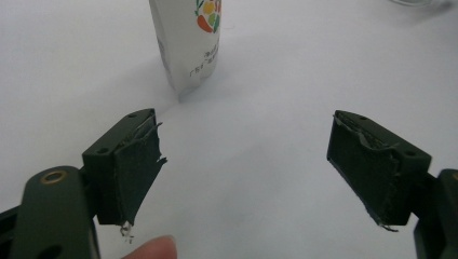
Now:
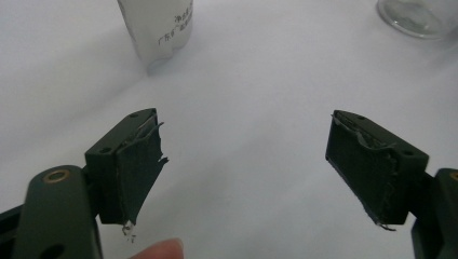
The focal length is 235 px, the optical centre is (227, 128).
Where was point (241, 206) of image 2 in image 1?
[261, 223]
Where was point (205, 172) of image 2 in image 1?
[229, 190]
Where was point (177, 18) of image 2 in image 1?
[206, 54]
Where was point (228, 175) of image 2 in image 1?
[249, 194]
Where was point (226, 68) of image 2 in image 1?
[247, 96]
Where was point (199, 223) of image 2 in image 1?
[223, 237]
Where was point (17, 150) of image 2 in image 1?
hidden
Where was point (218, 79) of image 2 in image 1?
[241, 106]
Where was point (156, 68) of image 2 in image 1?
[186, 95]
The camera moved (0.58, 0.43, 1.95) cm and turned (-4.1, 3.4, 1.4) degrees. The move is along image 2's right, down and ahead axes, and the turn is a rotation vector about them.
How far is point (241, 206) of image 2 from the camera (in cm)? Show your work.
Match in image 1: (261, 223)
Lens distortion: small
With the camera's turn undone = (261, 223) rotated by (4.1, -3.4, -1.4) degrees = (248, 203)
Shift in x = 248 - 241 = 7 px, too small to triangulate
Estimated depth ~ 13.5 cm
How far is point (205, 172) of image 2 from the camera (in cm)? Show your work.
Match in image 1: (229, 190)
Lens distortion: small
With the camera's turn undone = (229, 190) rotated by (4.1, -3.4, -1.4) degrees = (216, 172)
Shift in x = 216 - 205 = 11 px
Pixels from centre = 216 - 227 = -11 px
Depth = (focal length * move right - pixels from centre * move ahead) / shift = (235 * 0.58 - (-11) * 1.95) / 11 = (136.3 - (-21.45)) / 11 = 157.75 / 11 = 14.3 cm
